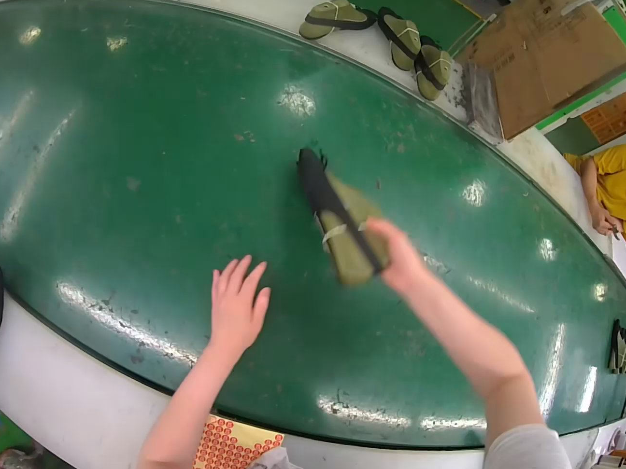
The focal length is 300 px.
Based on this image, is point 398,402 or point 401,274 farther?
point 398,402

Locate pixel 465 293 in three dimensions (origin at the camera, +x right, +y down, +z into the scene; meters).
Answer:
(0.363, 0.141, 0.626)

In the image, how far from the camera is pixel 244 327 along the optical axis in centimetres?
42.0

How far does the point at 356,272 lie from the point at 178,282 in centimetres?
29.4

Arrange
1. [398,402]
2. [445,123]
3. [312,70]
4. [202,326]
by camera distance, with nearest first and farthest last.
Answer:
[202,326] → [398,402] → [312,70] → [445,123]

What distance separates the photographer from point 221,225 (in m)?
0.511

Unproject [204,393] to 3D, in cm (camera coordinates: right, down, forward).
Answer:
(-15.8, 22.9, 36.2)

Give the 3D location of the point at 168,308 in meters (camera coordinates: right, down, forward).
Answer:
(-0.246, 0.124, 0.448)

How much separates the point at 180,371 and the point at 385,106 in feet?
2.416

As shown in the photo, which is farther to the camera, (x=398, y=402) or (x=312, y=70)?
(x=312, y=70)

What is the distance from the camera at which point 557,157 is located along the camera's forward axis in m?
0.804

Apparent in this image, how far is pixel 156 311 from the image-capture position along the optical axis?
17.37 inches

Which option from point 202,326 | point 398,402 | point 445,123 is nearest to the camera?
point 202,326

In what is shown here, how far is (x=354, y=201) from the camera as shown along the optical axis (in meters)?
0.447

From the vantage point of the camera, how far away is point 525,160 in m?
0.748

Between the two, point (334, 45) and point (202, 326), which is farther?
point (334, 45)

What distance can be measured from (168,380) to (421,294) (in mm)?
435

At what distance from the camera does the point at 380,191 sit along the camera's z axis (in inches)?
24.33

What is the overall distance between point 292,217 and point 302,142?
164 millimetres

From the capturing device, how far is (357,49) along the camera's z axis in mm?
649

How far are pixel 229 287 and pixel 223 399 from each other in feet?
0.676

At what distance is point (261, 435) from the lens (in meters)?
0.394

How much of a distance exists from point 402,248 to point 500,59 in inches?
33.64
